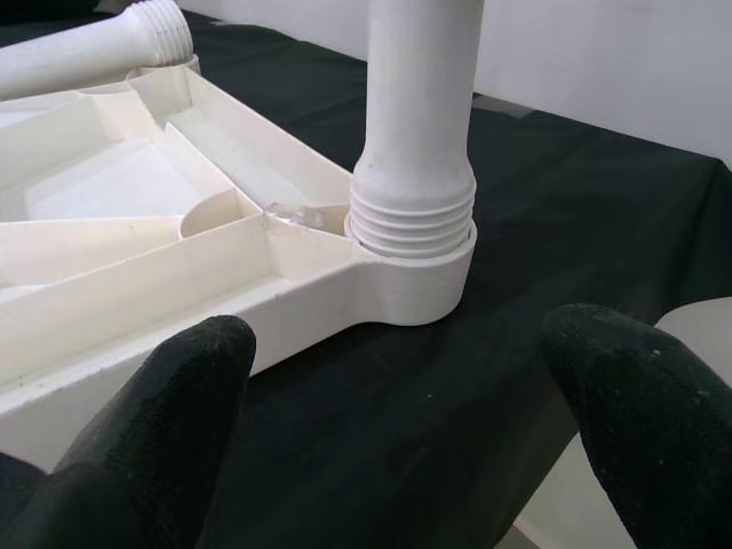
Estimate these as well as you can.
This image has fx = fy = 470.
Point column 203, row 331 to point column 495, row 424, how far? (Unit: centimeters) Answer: 12.7 cm
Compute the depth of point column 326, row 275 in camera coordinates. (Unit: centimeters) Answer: 17.4 cm
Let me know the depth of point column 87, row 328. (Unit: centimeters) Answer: 17.2 cm
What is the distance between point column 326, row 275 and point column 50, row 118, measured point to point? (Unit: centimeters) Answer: 25.6 cm
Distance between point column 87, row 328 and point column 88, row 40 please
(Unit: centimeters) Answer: 27.7 cm
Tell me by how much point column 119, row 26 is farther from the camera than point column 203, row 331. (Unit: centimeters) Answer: 26.6 cm
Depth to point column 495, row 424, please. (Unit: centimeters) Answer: 17.6 cm
